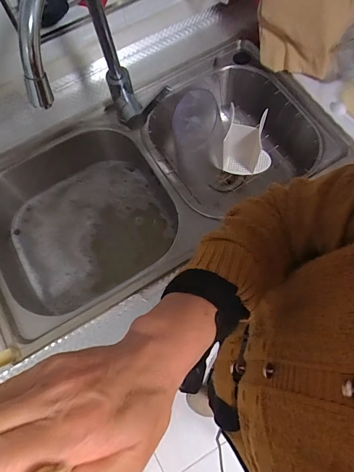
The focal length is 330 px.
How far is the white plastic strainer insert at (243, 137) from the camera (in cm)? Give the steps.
Edges: (231, 103), (232, 174)
Actual span: about 15.0 cm
Span in pixels = sqrt((232 - 231)^2 + (174 - 103)^2) = 71 px
Distance = focal length * actual span / span in pixels = 330 * 15.0 / 71 = 69.7 cm
